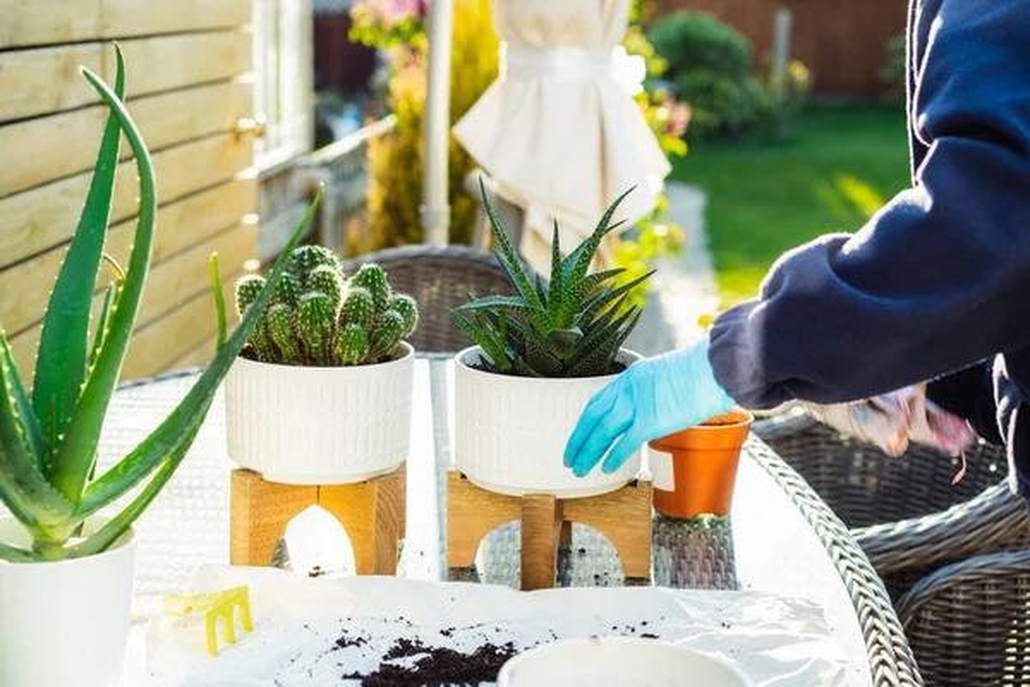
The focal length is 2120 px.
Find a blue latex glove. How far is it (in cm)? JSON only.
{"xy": [646, 407], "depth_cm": 162.1}
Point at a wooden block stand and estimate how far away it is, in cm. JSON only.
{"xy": [548, 526], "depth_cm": 168.4}
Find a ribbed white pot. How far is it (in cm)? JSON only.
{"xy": [320, 419], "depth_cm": 165.2}
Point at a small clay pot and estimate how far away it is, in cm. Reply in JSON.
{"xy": [699, 466], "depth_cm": 185.4}
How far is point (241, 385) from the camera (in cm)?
166.0
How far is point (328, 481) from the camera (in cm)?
167.5
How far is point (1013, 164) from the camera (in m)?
1.441
